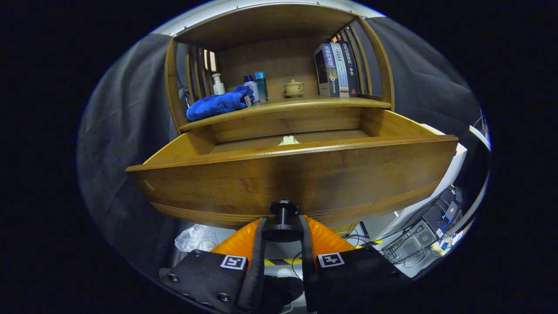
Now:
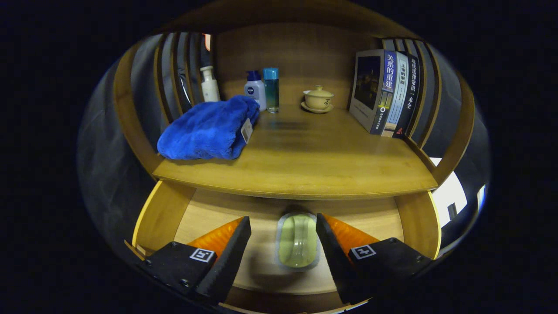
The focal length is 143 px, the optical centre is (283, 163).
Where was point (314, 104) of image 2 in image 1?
[291, 90]
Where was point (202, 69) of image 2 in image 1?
[213, 76]
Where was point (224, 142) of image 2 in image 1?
[236, 96]
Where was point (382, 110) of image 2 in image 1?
[332, 79]
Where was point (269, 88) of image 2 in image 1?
[259, 85]
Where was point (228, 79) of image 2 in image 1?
[231, 84]
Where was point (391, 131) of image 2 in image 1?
[346, 92]
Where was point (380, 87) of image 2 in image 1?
[326, 66]
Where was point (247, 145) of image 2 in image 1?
[248, 107]
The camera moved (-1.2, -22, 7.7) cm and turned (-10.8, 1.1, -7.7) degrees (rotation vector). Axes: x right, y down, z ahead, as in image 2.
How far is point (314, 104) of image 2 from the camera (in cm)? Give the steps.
In image 1: (291, 90)
Lens distortion: too large to triangulate
Depth by eye ≈ 33.7 cm
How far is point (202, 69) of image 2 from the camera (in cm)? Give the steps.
In image 1: (213, 76)
Lens distortion: too large to triangulate
Depth by eye ≈ 24.2 cm
